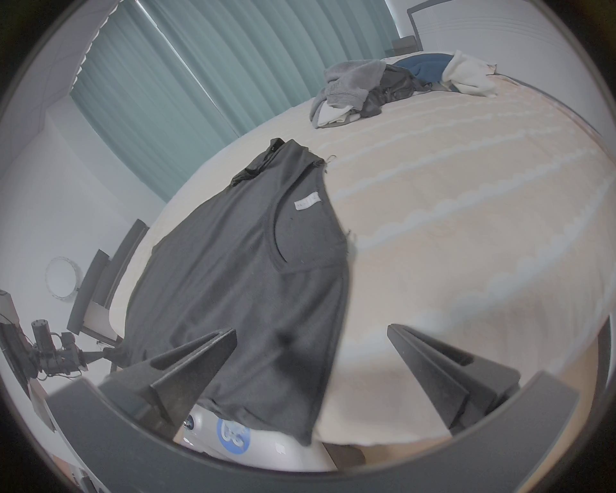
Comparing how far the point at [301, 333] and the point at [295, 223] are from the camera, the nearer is the point at [301, 333].
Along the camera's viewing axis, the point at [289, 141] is 309 mm out.
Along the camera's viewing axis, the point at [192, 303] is 189 mm out.
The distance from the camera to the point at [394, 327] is 85 mm.
